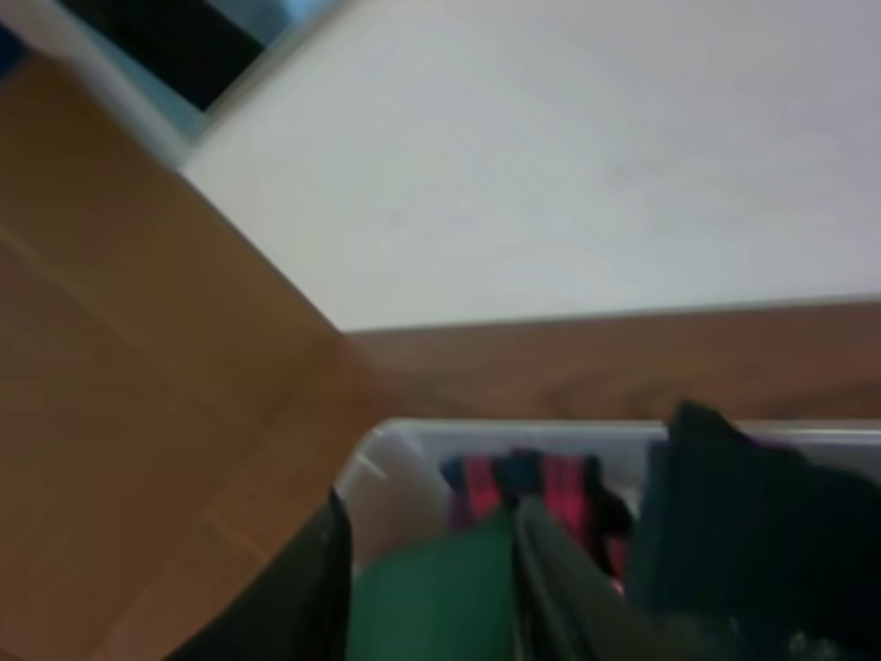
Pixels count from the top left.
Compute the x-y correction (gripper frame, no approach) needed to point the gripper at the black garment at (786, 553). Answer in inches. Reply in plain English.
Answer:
The alignment correction needed for the black garment at (786, 553) in the end effector's frame is 4.3 inches right and 2.7 inches down.
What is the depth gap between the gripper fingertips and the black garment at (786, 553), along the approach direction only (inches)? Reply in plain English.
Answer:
The gripper's remaining advance to be level with the black garment at (786, 553) is 2.6 inches.
